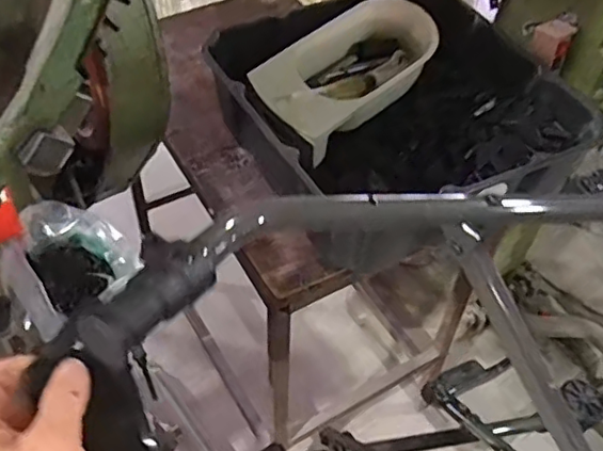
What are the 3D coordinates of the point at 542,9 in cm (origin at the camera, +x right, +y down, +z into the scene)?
(38.9, -34.8, 102.1)

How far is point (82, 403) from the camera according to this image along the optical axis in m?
0.35

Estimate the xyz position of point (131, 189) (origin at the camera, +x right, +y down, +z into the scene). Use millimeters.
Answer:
(-407, -86, 1523)

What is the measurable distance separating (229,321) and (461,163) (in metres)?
0.98

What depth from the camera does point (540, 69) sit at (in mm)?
945

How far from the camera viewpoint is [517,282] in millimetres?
1522

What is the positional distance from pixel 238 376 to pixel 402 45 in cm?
73.3

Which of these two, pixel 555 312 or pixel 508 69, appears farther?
pixel 555 312

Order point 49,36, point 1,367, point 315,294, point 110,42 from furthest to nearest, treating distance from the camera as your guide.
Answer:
point 315,294, point 110,42, point 1,367, point 49,36

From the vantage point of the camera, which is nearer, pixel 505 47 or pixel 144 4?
pixel 144 4

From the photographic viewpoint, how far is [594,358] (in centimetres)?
149.2

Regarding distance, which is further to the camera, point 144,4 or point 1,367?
point 144,4

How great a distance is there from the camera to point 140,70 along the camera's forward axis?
714 millimetres

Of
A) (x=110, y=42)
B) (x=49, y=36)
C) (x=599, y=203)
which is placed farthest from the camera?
(x=110, y=42)

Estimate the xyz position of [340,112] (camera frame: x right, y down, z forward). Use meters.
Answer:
(0.056, -0.158, 0.887)

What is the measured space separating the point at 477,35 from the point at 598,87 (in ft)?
0.70

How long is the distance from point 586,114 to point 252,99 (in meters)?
0.48

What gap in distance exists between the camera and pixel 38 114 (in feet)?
1.04

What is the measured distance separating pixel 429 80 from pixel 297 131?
0.25 m

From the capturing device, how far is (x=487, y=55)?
1.01m

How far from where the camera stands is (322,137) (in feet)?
2.89

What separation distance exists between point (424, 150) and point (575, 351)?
910 mm

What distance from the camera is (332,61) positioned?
1.01 metres
